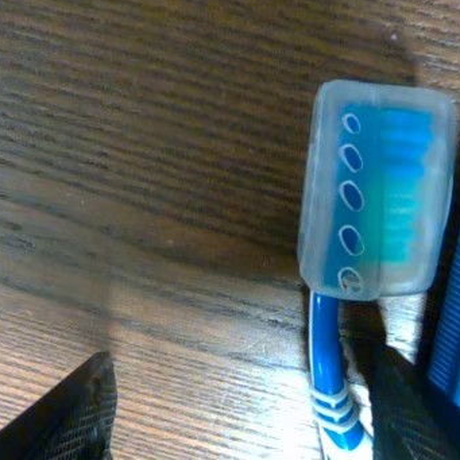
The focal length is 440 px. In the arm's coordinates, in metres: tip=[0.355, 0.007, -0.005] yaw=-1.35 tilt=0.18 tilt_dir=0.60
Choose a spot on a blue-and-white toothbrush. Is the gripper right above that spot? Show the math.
Blue-and-white toothbrush: pixel (381, 155)
Where the gripper would land: (226, 360)
Gap right in the image ≈ 0.027 m
Gap up in the image ≈ 0.048 m
Image right, in the arm's axes = (cos(yaw), sin(yaw)) = (cos(-1.35), sin(-1.35)) = (0.219, -0.976)
Image up, in the arm's axes = (-sin(yaw), cos(yaw)) = (0.976, 0.219)
Move = gap right * image right + gap up * image up = 0.027 * (0.219, -0.976) + 0.048 * (0.976, 0.219) = (0.053, -0.016) m
New position = tip + move = (0.355, 0.007) + (0.053, -0.016) = (0.408, -0.009) m
Distance to move = sqrt(0.053^2 + (-0.016)^2) = 0.055 m
Lined up (within 0.02 m)? 0.055 >= 0.02, so no
